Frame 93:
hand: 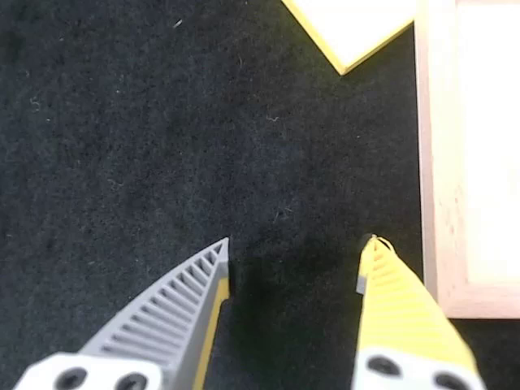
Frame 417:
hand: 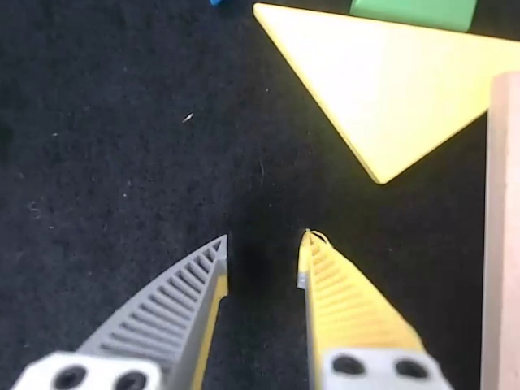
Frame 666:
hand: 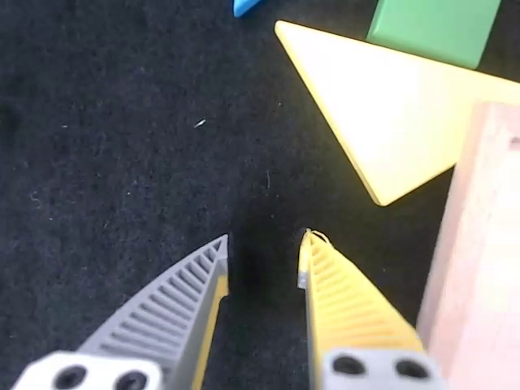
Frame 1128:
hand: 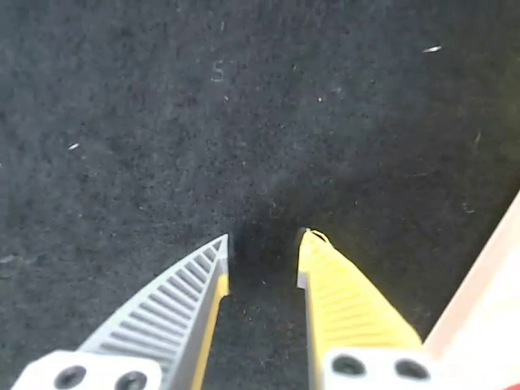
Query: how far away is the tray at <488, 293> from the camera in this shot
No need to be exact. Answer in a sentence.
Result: The distance from the camera to the tray at <488, 293> is 5 inches.
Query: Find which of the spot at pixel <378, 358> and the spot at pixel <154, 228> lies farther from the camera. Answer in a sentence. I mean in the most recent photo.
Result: Of the spot at pixel <378, 358> and the spot at pixel <154, 228>, the more distant from the viewpoint is the spot at pixel <154, 228>.
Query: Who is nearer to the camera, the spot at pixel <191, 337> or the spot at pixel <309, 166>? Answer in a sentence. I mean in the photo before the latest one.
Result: The spot at pixel <191, 337> and the spot at pixel <309, 166> differ in depth, and the closer of them is the spot at pixel <191, 337>.
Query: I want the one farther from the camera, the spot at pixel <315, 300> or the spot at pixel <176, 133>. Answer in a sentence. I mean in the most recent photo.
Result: Of the spot at pixel <315, 300> and the spot at pixel <176, 133>, the one farther from the camera is the spot at pixel <176, 133>.
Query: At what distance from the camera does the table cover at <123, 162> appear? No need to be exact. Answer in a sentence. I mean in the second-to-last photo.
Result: The camera's distance to the table cover at <123, 162> comes out to 5 inches.
